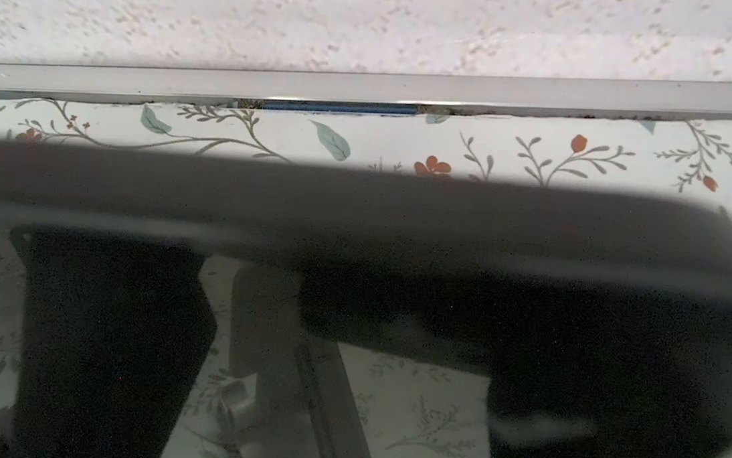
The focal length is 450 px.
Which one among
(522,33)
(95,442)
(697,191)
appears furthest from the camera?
(522,33)

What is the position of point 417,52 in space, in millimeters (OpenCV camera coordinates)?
(32, -107, 283)

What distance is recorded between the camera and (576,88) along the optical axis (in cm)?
28.7

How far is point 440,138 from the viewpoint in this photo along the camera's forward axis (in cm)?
25.4

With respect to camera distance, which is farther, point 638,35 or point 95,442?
point 638,35

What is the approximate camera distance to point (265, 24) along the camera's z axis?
262 mm

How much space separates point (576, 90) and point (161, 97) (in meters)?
0.255

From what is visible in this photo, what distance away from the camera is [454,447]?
8.9 cm

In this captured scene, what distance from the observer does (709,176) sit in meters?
0.254

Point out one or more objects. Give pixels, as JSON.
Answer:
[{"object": "phone", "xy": [356, 217]}]

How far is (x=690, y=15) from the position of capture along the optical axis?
0.268 metres

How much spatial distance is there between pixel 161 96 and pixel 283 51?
3.26 inches

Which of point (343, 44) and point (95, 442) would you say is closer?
point (95, 442)

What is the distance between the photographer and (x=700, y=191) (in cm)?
25.0

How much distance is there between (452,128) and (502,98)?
0.141ft

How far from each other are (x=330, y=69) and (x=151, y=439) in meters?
0.253

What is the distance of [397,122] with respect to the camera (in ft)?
0.840

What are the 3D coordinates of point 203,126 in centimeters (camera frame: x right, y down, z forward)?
(-9.6, -5.6, 24.8)
